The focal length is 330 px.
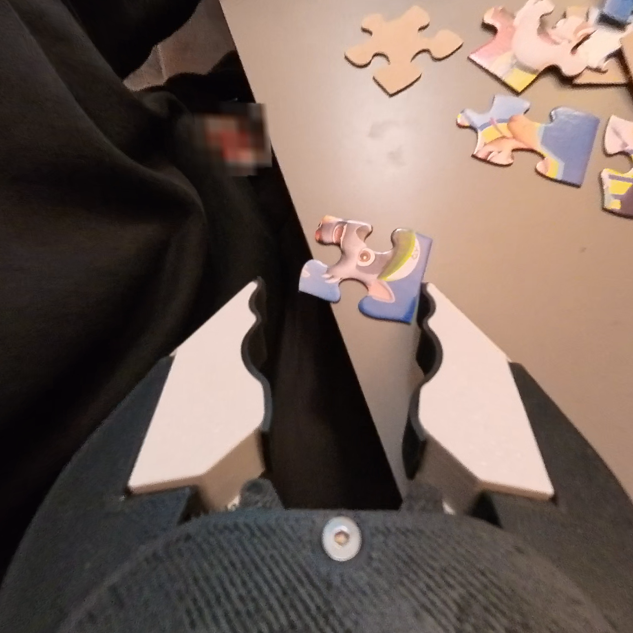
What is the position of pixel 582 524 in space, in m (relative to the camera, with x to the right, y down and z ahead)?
(0.045, 0.035, 0.052)

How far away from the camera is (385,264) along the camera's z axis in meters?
0.164

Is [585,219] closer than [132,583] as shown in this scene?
No

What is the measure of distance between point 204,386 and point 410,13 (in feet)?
0.838

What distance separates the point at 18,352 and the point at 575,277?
0.241 meters

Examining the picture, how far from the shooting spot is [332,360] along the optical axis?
0.170 m

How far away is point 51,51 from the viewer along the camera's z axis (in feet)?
0.591

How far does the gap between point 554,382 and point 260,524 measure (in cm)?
14.4

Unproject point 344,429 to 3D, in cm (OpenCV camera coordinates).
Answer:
(1.5, 5.6, 16.2)

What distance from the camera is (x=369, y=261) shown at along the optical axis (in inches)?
6.54

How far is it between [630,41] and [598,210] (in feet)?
0.348

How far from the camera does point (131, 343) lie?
0.175m

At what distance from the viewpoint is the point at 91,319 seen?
0.157 meters

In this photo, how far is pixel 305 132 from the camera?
19.1cm

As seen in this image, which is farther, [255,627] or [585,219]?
[585,219]

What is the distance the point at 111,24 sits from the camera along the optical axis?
240mm

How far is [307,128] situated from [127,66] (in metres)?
0.171

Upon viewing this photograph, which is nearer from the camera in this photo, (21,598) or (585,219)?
(21,598)

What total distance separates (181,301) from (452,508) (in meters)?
0.166

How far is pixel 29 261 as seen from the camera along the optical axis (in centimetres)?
14.6

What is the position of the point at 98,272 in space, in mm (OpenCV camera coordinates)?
(-100, -21, 162)
